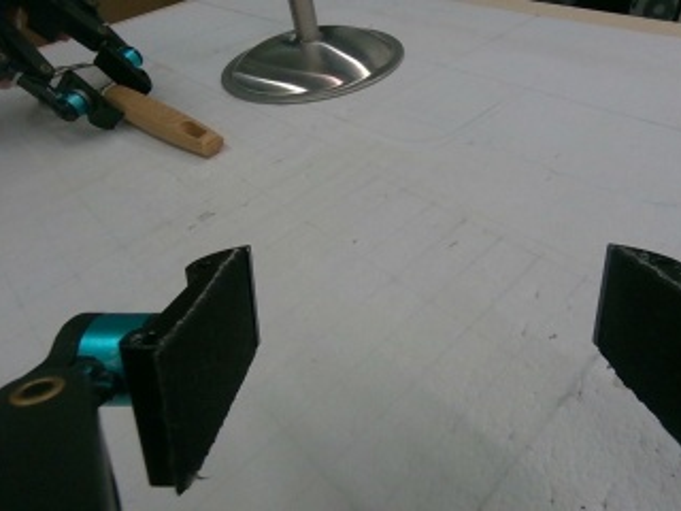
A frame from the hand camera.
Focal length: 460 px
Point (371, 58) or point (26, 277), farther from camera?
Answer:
point (371, 58)
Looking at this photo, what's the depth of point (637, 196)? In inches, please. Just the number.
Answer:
8.0
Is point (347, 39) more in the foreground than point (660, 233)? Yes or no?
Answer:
no
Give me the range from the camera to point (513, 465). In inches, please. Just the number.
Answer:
5.1
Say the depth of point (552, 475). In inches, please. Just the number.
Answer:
4.9
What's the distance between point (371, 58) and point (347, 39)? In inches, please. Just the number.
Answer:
1.4
